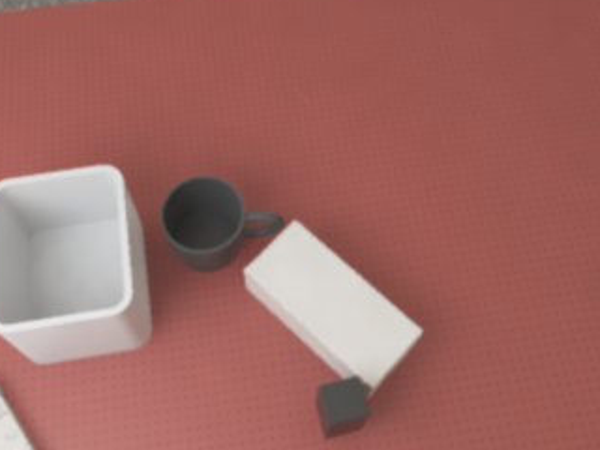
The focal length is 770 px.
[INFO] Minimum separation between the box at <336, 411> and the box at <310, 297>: 0.6 cm
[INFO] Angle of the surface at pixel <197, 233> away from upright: 90°
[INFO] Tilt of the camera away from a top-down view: 23°
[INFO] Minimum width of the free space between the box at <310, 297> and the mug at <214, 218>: 0.8 cm
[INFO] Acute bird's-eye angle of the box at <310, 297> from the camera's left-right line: 43°
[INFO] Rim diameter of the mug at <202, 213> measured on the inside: 7.3 cm
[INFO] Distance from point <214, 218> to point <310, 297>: 14.4 cm
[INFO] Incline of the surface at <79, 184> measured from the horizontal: 89°
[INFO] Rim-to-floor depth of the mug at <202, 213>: 6.5 cm
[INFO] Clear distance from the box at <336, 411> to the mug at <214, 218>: 14.9 cm
